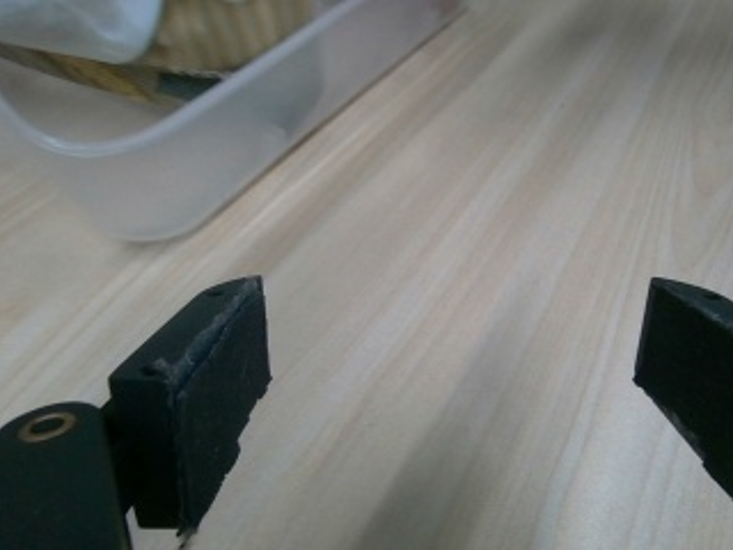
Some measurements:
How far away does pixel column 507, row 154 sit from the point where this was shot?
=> It's about 198 millimetres away.
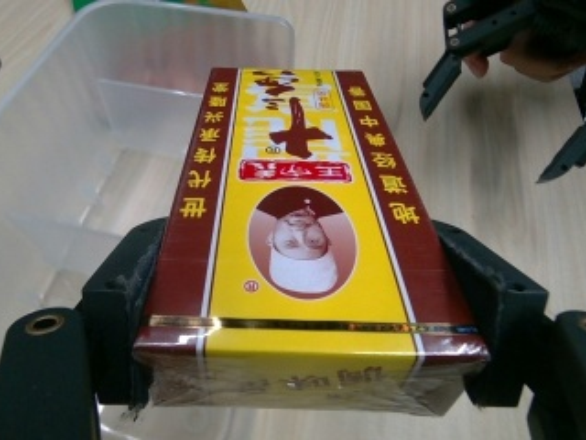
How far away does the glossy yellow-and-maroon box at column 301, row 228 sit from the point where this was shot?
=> It's about 90 millimetres away.
